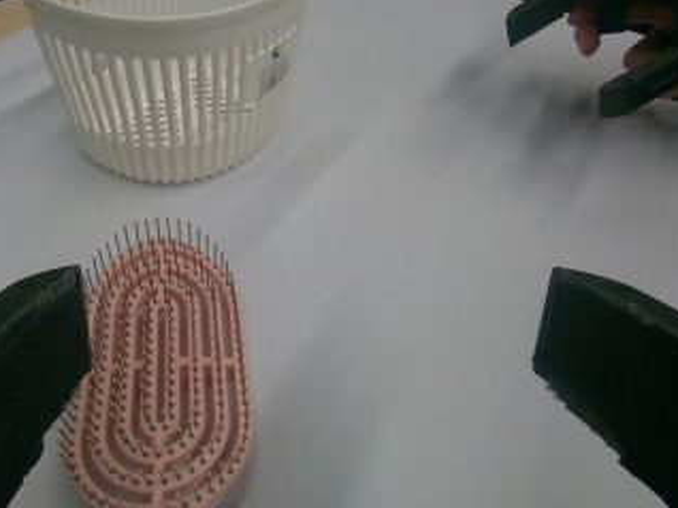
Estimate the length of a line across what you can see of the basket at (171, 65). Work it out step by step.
Real size ≈ 12.6 cm
Edges: (60, 89), (288, 89)
Size in pixels = 288 − 60 = 228 px
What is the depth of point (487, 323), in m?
0.24
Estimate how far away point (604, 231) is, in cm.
28.4
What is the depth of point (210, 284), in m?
0.23
